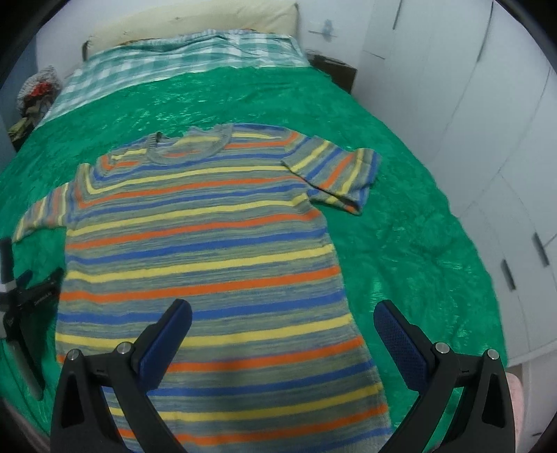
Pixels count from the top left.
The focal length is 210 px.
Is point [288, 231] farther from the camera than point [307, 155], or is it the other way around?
point [307, 155]
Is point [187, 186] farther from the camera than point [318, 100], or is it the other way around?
point [318, 100]
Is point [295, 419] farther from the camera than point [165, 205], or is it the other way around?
point [165, 205]
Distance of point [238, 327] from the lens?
about 18.5 cm
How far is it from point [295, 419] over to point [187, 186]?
about 30.4 cm
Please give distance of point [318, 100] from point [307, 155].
about 29.9 cm
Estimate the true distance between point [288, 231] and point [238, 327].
about 12.0 cm
